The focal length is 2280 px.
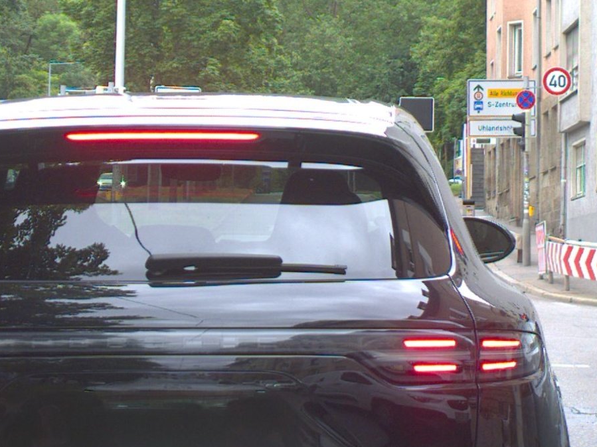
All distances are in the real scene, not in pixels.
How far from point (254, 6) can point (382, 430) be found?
57056 mm

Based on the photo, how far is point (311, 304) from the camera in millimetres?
4937

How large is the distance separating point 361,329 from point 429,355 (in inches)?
6.5

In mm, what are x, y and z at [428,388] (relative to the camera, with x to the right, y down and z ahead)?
(284, 360, 4992)

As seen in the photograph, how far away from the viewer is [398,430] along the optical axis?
4.83 m

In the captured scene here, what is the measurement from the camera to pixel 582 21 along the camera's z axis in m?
53.9

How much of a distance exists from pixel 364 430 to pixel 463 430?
24 cm

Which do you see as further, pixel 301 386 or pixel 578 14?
pixel 578 14

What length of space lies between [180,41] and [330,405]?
5729cm

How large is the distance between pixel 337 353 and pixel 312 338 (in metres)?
0.08

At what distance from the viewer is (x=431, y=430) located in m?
4.89

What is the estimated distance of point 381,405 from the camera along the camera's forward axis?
4.84 meters

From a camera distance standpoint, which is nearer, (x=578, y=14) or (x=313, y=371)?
(x=313, y=371)

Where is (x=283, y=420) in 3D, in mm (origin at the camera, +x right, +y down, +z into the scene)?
(-33, 419, 4878)

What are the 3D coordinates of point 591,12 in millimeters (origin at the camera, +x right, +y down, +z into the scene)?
(6711, -4789, 52070)

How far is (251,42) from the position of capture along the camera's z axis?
6337 cm

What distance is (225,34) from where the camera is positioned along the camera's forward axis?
61.0m

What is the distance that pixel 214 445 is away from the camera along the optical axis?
492 cm

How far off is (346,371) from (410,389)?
8.1 inches

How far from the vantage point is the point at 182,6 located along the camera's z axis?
6035cm
